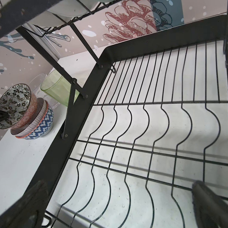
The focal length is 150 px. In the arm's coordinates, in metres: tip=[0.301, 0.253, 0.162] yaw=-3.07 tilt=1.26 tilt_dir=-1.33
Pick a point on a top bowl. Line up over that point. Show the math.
Top bowl: pixel (14, 105)
Going straight down, the gripper lands at: (169, 217)
Gap right in the image ≈ -0.333 m
Gap up in the image ≈ 0.241 m
Image right, in the arm's axes = (cos(yaw), sin(yaw)) = (cos(-3.07), sin(-3.07)) = (-0.997, -0.072)
Image up, in the arm's axes = (-sin(yaw), cos(yaw)) = (0.072, -0.997)
Move = gap right × image right + gap up × image up = -0.333 × (-0.997, -0.072) + 0.241 × (0.072, -0.997) = (0.349, -0.216) m
New position = tip + move = (0.301, 0.253) + (0.349, -0.216) = (0.650, 0.037) m
Distance to move = √(0.349² + (-0.216)²) = 0.410 m
Lined up already (within 0.02 m)? 0.410 ≥ 0.02, so no
